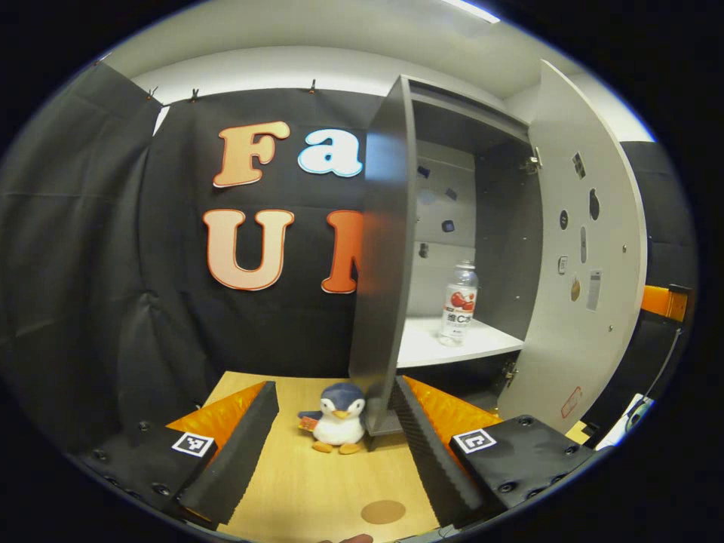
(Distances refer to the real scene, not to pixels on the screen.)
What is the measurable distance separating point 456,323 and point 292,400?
58.2cm

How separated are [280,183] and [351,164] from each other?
282 mm

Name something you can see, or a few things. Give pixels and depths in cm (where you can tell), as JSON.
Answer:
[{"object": "cabinet", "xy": [507, 248], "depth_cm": 59.2}, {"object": "toy penguin", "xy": [337, 425], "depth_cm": 45.4}, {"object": "round coaster", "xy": [382, 512]}, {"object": "bottle", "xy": [458, 304], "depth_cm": 47.0}, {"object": "tabletop", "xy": [318, 490]}]

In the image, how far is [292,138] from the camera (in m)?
0.784

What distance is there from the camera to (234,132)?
71.5 centimetres

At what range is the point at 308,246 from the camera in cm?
81.6

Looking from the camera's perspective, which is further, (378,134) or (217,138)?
(217,138)

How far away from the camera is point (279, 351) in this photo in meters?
0.833

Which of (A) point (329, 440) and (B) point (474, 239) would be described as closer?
(A) point (329, 440)

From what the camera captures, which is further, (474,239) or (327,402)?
(474,239)

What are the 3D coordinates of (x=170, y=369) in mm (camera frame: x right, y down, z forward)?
(-758, 457, 669)

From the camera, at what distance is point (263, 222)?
0.771 m

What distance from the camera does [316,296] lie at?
83.8cm

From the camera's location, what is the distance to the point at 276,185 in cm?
78.0

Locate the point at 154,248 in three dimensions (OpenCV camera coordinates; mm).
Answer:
(-749, -102, 637)

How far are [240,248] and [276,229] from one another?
15.0 centimetres

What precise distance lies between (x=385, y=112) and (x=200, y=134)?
775mm

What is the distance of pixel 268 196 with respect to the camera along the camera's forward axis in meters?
0.776
